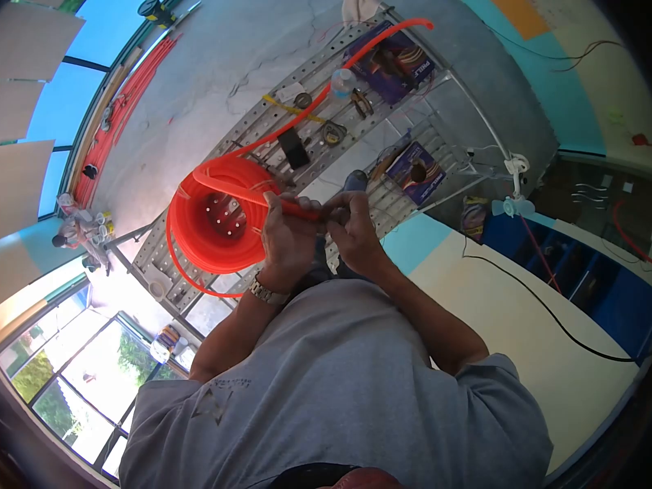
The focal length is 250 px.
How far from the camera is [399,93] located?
759mm

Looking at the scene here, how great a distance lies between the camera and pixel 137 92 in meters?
2.12

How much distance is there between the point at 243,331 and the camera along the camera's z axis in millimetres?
379

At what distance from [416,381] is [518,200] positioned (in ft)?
3.57

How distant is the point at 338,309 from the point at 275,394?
0.17 metres

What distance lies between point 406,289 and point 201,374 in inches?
15.06

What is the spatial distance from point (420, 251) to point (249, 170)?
136.7cm

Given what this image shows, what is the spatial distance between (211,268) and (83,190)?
3.69 m

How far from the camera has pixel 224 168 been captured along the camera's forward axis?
2.454 feet

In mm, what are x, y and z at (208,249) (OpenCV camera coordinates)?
(-404, 16, 800)

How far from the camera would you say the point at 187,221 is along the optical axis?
0.75 metres

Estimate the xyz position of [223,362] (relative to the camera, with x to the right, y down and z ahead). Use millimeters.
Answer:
(-171, 204, 369)

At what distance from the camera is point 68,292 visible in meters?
2.38

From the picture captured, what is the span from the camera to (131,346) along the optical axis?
2996 millimetres

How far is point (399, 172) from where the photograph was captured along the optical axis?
4.080 feet

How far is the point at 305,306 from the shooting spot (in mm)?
395

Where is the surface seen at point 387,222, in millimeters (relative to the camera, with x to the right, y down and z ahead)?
(356, -127, 1413)
